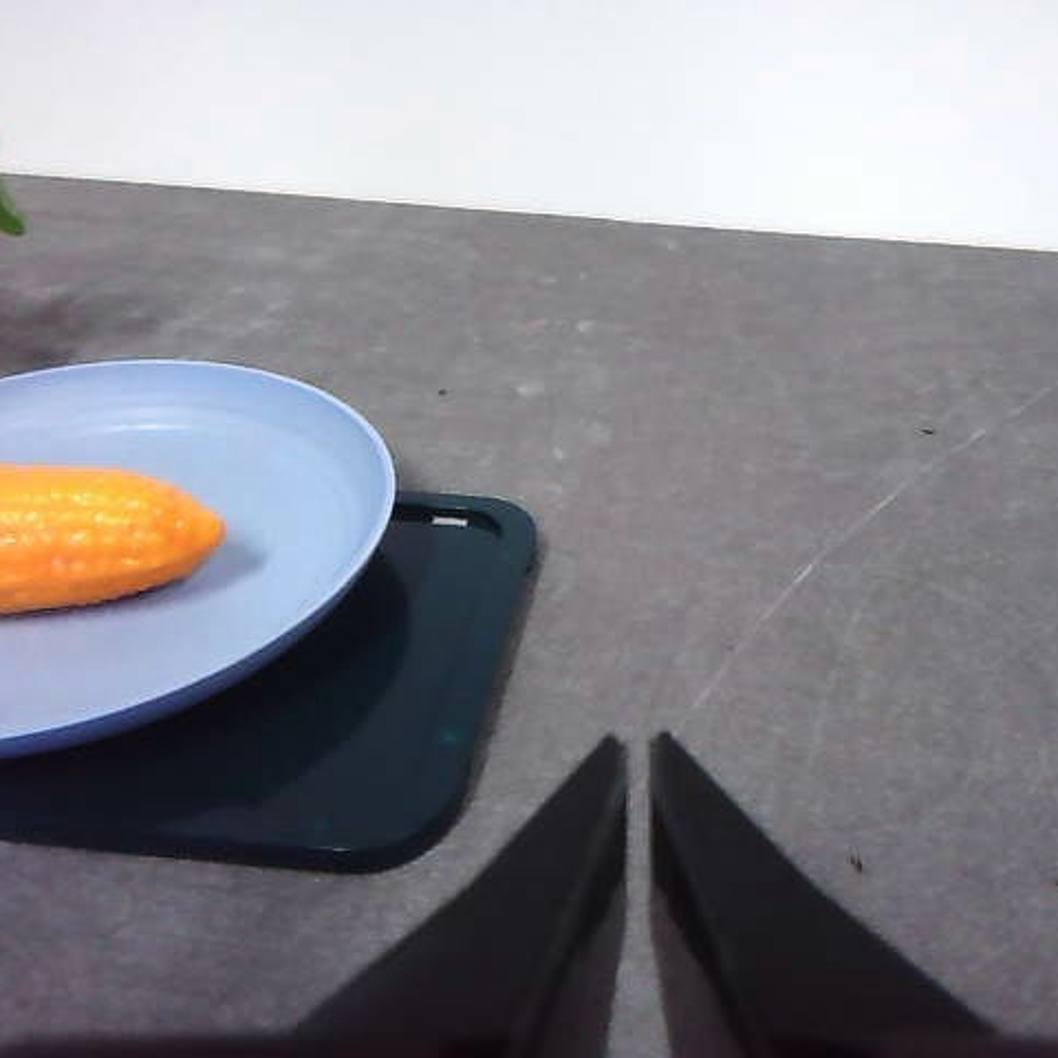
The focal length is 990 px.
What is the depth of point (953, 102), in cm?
62.2
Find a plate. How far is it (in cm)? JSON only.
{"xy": [265, 446], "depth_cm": 38.0}
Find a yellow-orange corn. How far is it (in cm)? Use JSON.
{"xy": [14, 538], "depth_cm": 28.7}
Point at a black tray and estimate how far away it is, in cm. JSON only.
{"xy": [333, 761], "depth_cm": 26.8}
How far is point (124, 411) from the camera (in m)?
0.389
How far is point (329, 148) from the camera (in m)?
0.672
